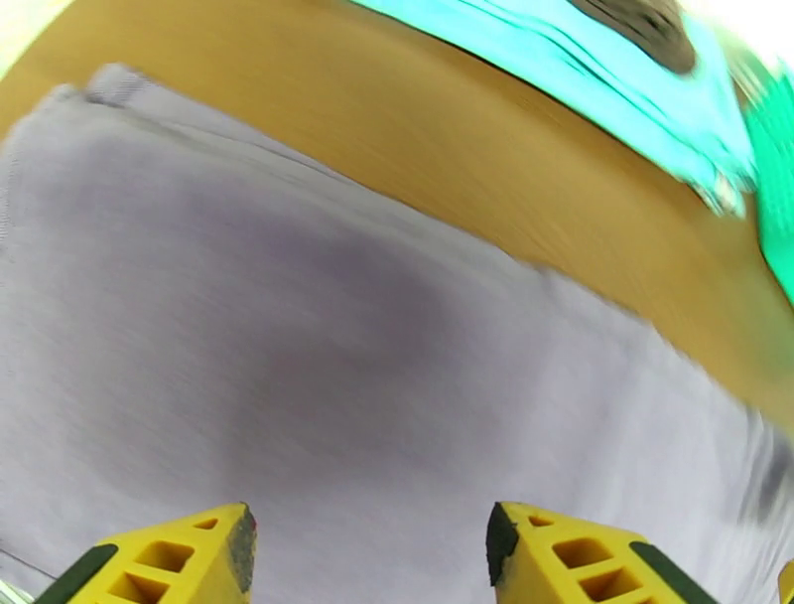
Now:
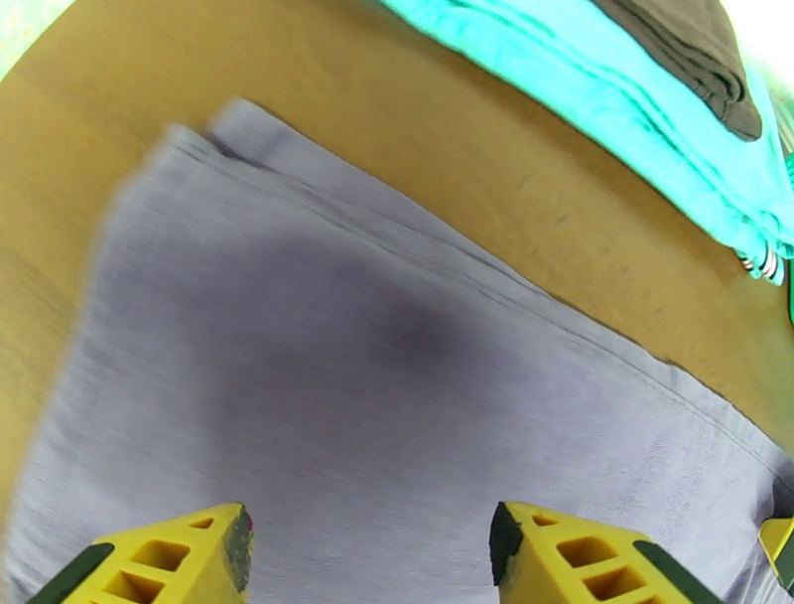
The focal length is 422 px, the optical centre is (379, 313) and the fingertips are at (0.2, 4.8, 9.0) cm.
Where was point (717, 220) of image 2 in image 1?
[662, 150]
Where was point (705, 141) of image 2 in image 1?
[633, 73]
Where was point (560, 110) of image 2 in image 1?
[482, 53]
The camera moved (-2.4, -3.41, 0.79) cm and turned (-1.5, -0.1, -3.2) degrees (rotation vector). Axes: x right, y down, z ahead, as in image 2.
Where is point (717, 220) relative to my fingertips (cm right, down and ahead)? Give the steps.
Same point in image 1: (662, 150)
Lens distortion: too large to triangulate
Estimated depth ~ 16.1 cm
Right of the camera ~ 18.2 cm
Down from the camera ~ -5.0 cm
Offset = (right, down, depth) - fingertips = (18.2, -5.0, 16.1) - (0.2, 4.8, 9.0) = (18.0, -9.8, 7.1) cm
Is that point where the fingertips would close? no
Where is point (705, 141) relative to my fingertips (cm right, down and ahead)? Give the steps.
Same point in image 1: (633, 73)
Lens distortion: too large to triangulate
Estimated depth ~ 15.3 cm
Right of the camera ~ 17.5 cm
Down from the camera ~ -9.2 cm
Offset = (right, down, depth) - fingertips = (17.5, -9.2, 15.3) - (0.2, 4.8, 9.0) = (17.3, -14.0, 6.3) cm
Is that point where the fingertips would close? no
